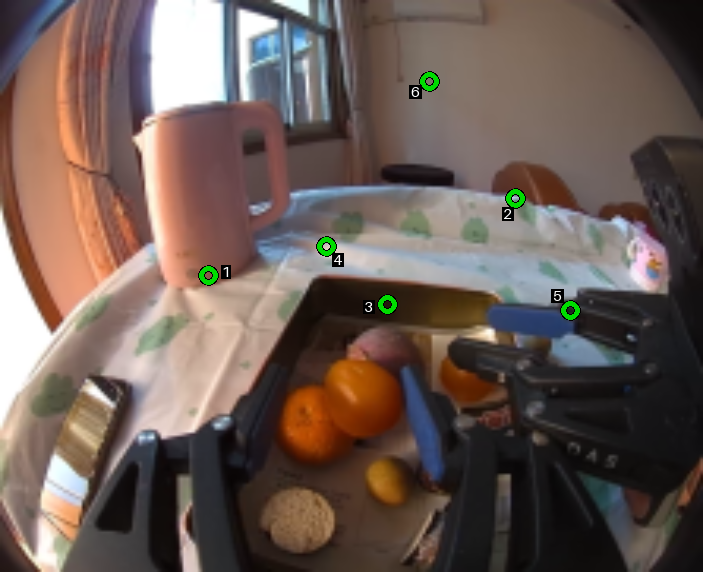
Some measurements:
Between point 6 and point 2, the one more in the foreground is point 2.
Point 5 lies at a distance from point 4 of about twenty-eight centimetres.
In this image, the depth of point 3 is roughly twenty-two centimetres.
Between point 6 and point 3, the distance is two hundred fifty-four centimetres.
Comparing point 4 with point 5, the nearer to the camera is point 5.
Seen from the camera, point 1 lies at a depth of twenty-nine centimetres.
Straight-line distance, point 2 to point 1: forty-nine centimetres.
